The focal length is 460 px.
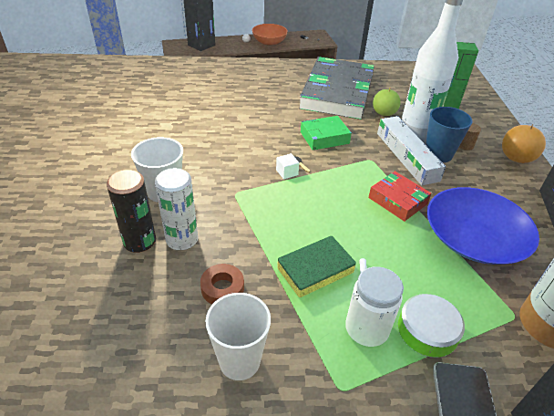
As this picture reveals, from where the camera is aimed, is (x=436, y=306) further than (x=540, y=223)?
No

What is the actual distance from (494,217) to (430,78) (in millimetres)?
293

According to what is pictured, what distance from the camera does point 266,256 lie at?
2.469ft

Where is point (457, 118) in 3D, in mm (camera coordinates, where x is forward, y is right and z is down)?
(944, 370, -183)

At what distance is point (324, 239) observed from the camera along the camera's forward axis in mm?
749

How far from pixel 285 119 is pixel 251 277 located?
458 millimetres

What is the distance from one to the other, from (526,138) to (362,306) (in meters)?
0.57

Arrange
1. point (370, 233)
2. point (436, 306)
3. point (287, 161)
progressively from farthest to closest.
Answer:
point (287, 161) → point (370, 233) → point (436, 306)

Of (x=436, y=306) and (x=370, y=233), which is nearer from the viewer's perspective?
(x=436, y=306)

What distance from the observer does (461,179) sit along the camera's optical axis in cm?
91.8

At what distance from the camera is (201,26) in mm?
1650

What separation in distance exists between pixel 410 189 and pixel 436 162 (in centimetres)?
9.4

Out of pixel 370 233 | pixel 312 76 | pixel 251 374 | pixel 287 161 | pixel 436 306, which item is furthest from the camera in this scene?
pixel 312 76

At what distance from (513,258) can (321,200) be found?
0.33 m

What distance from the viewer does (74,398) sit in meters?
0.57

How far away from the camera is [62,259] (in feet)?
2.41

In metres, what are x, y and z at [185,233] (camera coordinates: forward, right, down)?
(0.727, -0.144, 0.039)

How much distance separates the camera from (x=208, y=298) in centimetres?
67.7

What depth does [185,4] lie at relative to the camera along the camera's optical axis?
1628mm

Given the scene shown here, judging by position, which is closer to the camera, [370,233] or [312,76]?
[370,233]

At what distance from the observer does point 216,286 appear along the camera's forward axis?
70.6 cm

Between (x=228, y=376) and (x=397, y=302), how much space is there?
23.6cm

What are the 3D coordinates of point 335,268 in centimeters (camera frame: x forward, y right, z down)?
(70.5, 9.0, 9.2)
